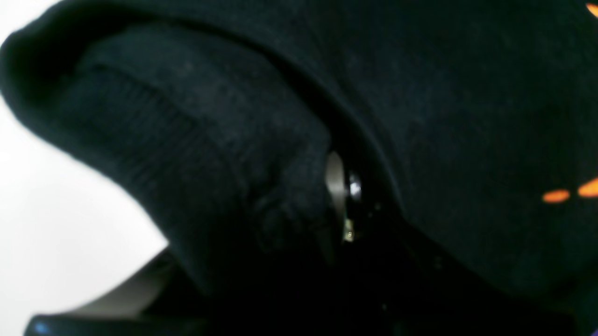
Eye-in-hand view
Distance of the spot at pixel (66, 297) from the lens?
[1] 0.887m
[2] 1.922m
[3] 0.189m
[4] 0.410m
[3]
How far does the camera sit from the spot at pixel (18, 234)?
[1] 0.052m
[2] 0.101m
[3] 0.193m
[3]
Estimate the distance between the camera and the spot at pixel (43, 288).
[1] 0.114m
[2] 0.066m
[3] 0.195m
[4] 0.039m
[3]
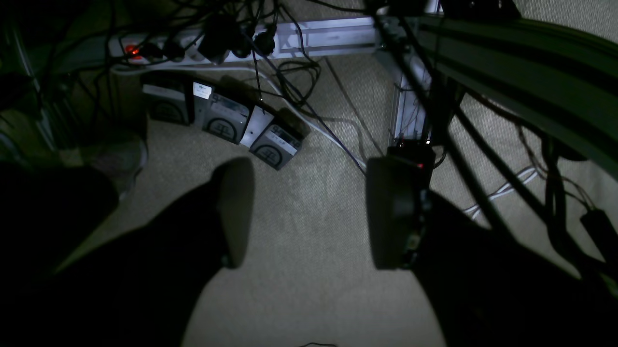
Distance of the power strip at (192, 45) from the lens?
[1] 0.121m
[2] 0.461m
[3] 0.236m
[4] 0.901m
[2]
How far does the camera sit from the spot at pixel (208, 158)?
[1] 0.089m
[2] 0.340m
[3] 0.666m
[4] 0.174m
[3]
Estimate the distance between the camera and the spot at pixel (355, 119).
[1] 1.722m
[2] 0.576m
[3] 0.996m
[2]
